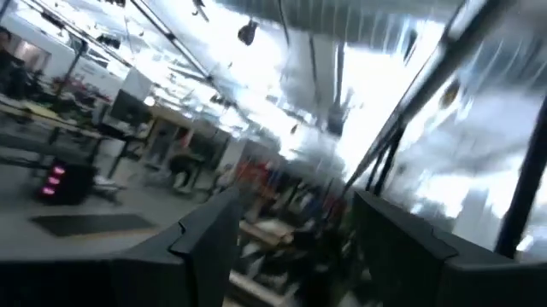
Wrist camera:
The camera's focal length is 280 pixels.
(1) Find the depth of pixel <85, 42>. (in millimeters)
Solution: 3804mm
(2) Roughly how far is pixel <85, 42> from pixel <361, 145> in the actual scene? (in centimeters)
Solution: 422.5cm
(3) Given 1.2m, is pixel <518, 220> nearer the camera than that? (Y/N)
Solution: Y
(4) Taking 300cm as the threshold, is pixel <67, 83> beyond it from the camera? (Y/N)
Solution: Y
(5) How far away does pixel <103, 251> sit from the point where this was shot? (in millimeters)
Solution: 2516mm
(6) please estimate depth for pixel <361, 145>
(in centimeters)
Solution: 422.8cm
